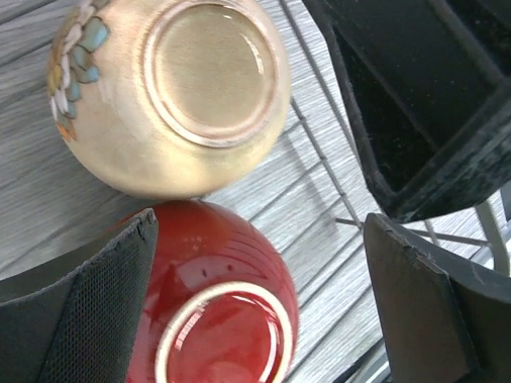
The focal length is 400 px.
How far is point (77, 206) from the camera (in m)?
0.21
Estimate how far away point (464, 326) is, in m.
0.08
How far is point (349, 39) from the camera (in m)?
0.09
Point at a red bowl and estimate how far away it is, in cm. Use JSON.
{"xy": [218, 328], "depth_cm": 15.7}
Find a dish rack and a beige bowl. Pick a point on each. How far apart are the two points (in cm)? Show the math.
Dish rack: pixel (27, 203), depth ~ 19.6 cm
Beige bowl: pixel (169, 71), depth ~ 14.7 cm
Offset across the image ~ 9.9 cm
Depth offset = 19.6 - 14.7 = 4.9 cm
Total distance = sqrt(offset across the image**2 + depth offset**2) = sqrt(9.9**2 + 4.9**2) = 11.0 cm
